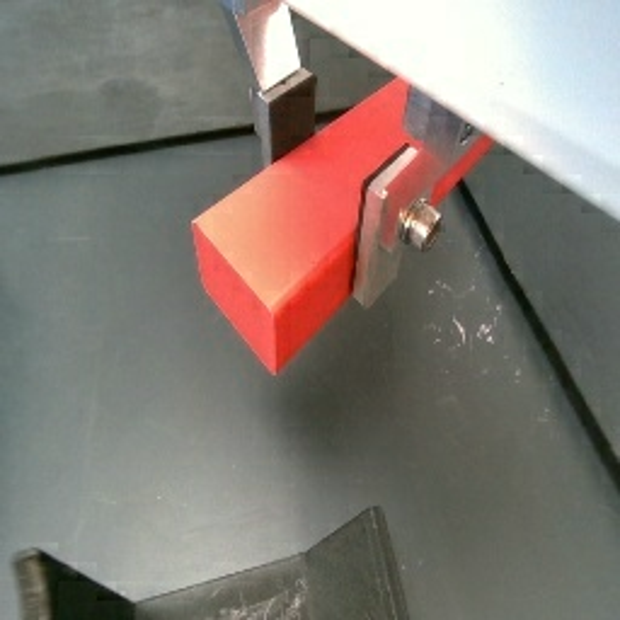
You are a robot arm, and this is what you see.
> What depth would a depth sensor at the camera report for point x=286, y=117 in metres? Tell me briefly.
Depth: 0.141 m.
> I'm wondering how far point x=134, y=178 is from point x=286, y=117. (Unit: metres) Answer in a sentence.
My estimate is 0.198 m.
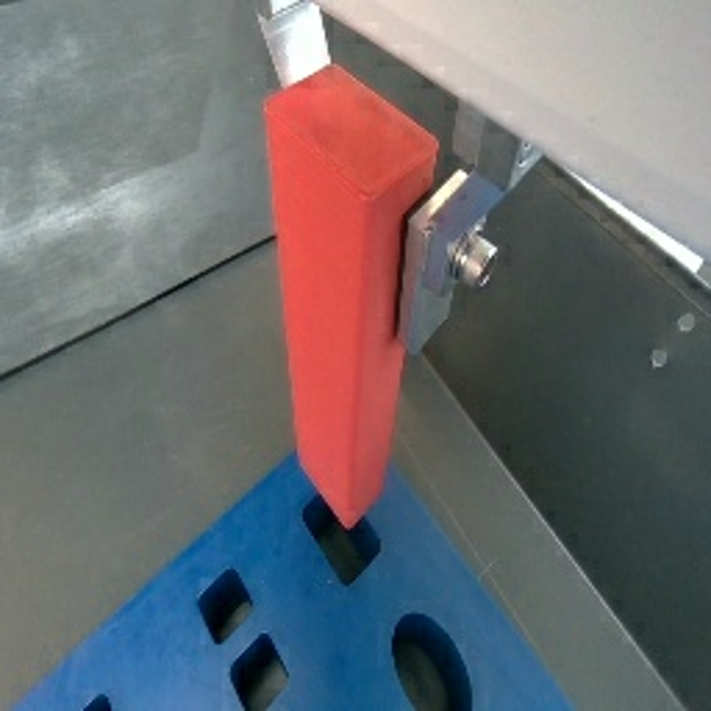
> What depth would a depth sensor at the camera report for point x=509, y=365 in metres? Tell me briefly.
Depth: 0.309 m.
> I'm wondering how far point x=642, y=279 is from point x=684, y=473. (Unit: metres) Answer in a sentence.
My estimate is 0.083 m.
